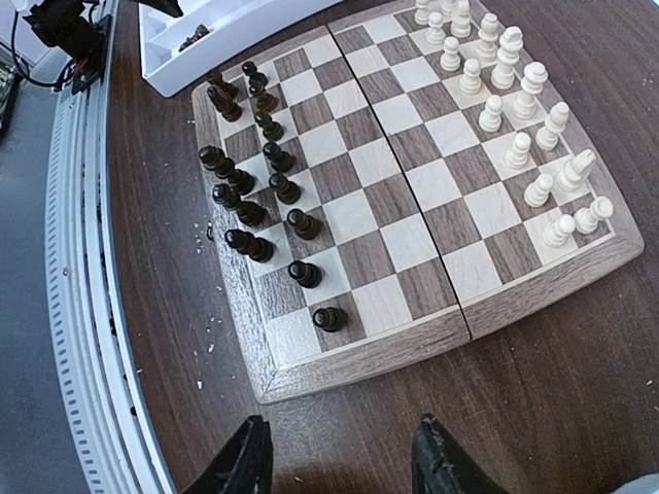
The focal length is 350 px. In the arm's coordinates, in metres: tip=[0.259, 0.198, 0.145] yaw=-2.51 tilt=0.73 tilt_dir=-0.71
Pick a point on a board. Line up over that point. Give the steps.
Board: at (434, 257)
Going straight down, the gripper lands at: (381, 384)
Gap right in the image ~ 0.037 m
Gap up in the image ~ 0.077 m
Image right, in the arm's axes = (cos(yaw), sin(yaw)) = (cos(-2.51), sin(-2.51)) = (-0.807, -0.590)
Image up, in the arm's axes = (-sin(yaw), cos(yaw)) = (0.590, -0.807)
Move = gap right * image right + gap up * image up = 0.037 * (-0.807, -0.590) + 0.077 * (0.590, -0.807) = (0.016, -0.084) m
New position = tip + move = (0.259, 0.198) + (0.016, -0.084) = (0.275, 0.114) m
Length of the move = sqrt(0.016**2 + (-0.084)**2) = 0.086 m
Lined up already (within 0.02 m)? 0.086 >= 0.02, so no
